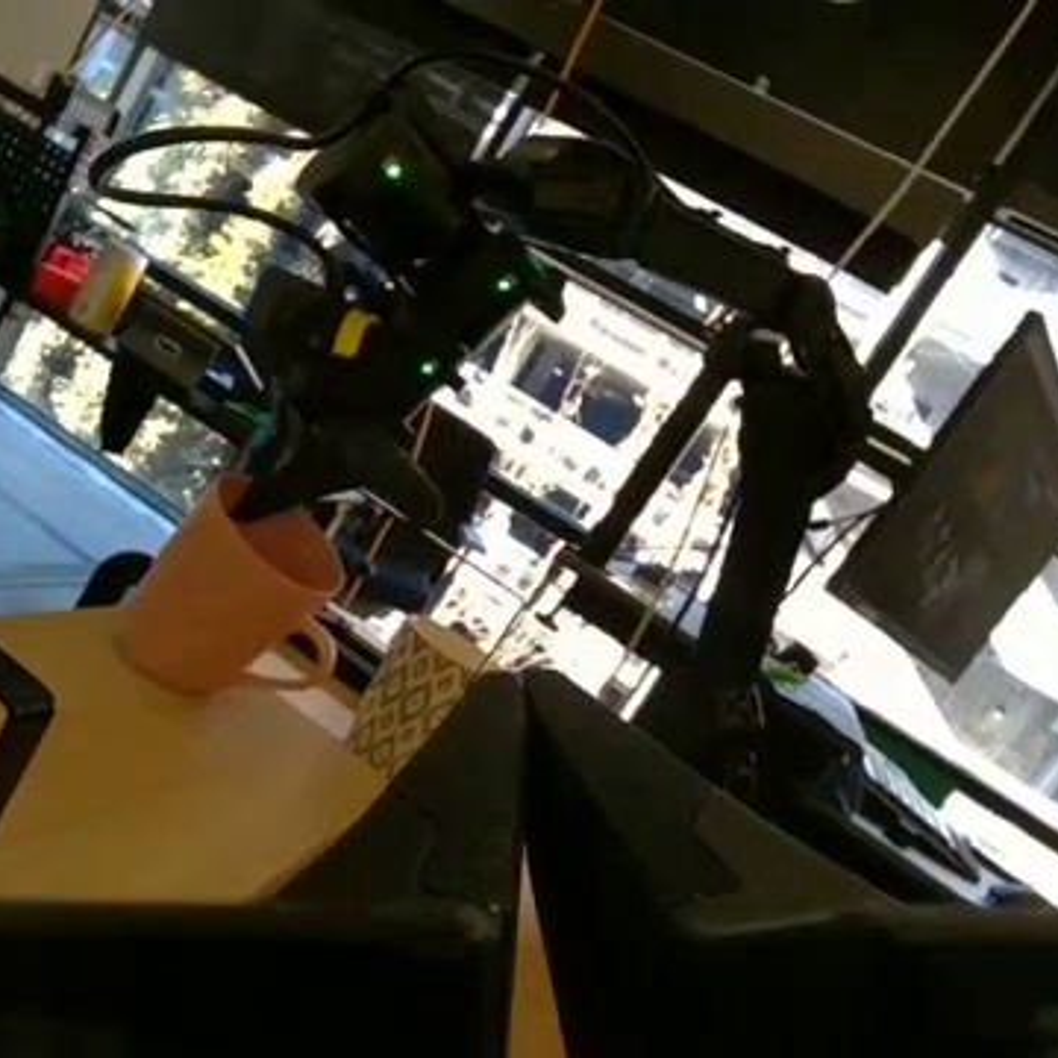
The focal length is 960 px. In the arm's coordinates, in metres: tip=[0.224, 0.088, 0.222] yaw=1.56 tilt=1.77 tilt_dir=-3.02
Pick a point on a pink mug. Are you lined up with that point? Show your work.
Pink mug: at (233, 601)
Going straight down, the gripper lands: below the picture
Offset right in the picture ≈ -0.068 m
Offset up in the picture ≈ 0.395 m
Picture right, in the arm's axes = (cos(yaw), sin(yaw)) = (cos(1.56), sin(1.56)) = (0.011, 1.000)
Picture up, in the arm's axes = (-sin(yaw), cos(yaw)) = (-1.000, 0.011)
Move = offset right × picture right + offset up × picture up = -0.068 × (0.011, 1.000) + 0.395 × (-1.000, 0.011) = (-0.396, -0.064) m
Goal = tip + move = (0.224, 0.088) + (-0.396, -0.064) = (-0.172, 0.024) m
Distance to move = √((-0.396)² + (-0.064)²) = 0.401 m
Lined up (within 0.02 m)? 0.401 ≥ 0.02, so no
